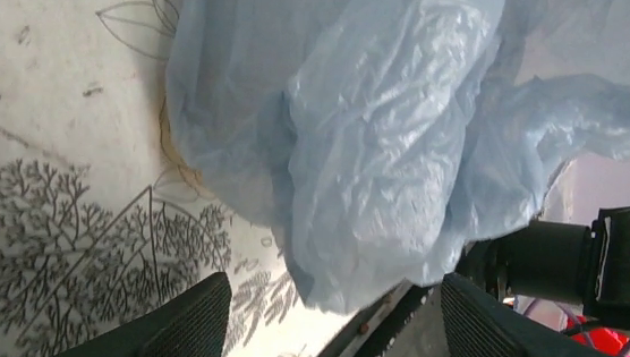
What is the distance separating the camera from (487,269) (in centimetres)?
34.7

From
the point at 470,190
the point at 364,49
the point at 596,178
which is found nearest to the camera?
the point at 364,49

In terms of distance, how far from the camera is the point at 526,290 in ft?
1.19

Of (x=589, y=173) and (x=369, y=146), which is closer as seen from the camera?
(x=369, y=146)

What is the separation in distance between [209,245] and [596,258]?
28.9 cm

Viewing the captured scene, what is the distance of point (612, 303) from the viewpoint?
0.996ft

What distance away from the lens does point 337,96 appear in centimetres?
11.5

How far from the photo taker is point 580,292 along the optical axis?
1.086ft

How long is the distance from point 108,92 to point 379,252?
8.0cm

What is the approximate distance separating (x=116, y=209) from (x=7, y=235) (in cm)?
2.6

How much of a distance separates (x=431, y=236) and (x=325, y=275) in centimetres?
3.0

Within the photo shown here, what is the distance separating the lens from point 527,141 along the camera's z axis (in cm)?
15.0

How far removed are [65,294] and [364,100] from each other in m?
0.09

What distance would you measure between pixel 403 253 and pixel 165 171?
7.2cm

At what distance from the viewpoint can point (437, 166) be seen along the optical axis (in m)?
0.12

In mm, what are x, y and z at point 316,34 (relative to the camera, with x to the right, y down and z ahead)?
(1, -34, 118)

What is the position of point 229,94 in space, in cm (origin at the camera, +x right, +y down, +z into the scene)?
(-2.2, -2.2, 13.1)

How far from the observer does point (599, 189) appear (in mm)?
627

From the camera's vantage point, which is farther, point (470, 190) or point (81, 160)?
point (470, 190)

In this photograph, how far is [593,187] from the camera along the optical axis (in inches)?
24.87

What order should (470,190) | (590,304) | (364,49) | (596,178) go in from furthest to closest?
(596,178) → (590,304) → (470,190) → (364,49)

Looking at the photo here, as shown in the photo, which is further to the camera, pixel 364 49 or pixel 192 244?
pixel 192 244

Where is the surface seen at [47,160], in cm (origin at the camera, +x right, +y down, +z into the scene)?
(-6.2, -0.4, 11.8)
